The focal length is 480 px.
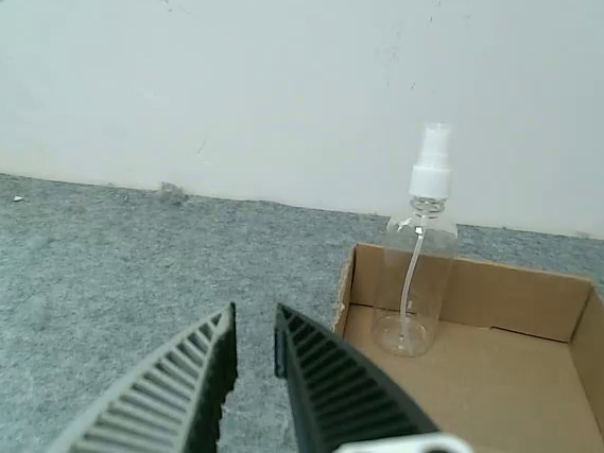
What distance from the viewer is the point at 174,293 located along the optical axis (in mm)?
381

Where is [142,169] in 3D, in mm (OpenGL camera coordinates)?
(-181, 65, -539)

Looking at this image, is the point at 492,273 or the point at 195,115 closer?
the point at 492,273

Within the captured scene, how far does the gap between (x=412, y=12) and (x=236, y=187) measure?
24.7 centimetres

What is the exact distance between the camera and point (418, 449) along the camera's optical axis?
3.00 inches

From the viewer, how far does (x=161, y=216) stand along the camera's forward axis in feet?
1.612

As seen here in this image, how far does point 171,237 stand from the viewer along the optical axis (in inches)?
18.05

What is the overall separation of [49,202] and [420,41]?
1.345 feet

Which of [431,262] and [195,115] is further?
[195,115]

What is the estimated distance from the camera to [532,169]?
48.5cm

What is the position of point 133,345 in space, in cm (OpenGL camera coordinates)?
(-11.7, -8.2, -32.7)

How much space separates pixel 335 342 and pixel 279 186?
42.1cm

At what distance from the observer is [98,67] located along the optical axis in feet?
1.607

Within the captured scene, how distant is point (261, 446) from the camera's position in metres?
0.264

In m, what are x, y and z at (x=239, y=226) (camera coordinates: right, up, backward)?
(-0.064, 0.000, -0.484)

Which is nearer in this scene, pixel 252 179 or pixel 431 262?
pixel 431 262

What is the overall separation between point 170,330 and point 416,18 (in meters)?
0.337

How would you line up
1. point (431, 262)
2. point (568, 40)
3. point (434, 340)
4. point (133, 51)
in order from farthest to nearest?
point (133, 51)
point (568, 40)
point (434, 340)
point (431, 262)

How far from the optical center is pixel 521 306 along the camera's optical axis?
0.342 meters

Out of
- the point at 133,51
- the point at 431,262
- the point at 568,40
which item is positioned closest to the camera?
the point at 431,262

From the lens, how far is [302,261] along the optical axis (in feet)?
1.414

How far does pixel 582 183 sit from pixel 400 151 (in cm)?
18.0

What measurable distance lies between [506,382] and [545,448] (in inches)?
1.92
